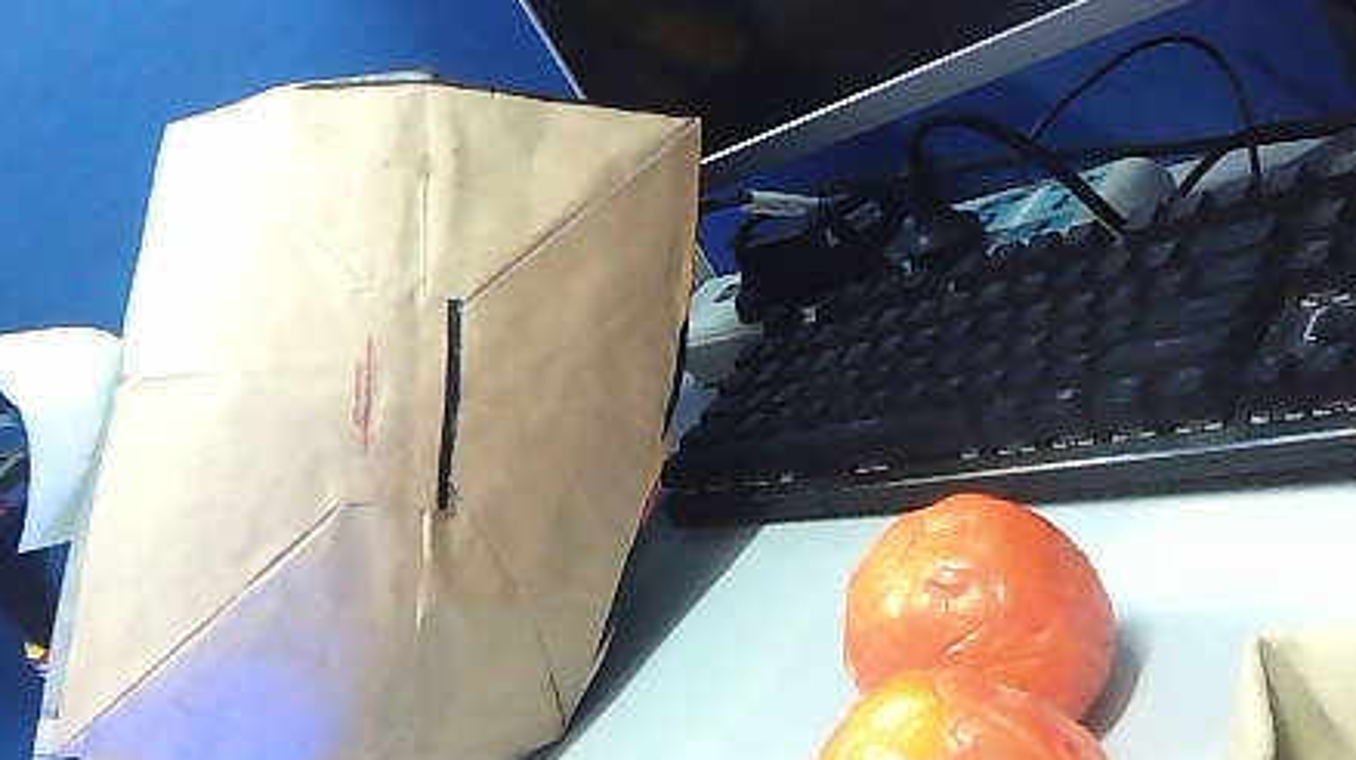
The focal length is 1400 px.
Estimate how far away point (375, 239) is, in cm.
47.7
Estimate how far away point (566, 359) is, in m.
0.525
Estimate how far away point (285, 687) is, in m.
0.472
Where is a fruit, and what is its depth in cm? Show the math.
Pixel: (968, 585)
Endpoints: (852, 582), (1112, 617)
Apparent size = √((1112 - 852)² + (617 - 582)²) = 262 px
Actual size ≈ 7.2 cm
Depth = focal length × actual size / apparent size = 1400 × 7.2 / 262 = 38.5 cm
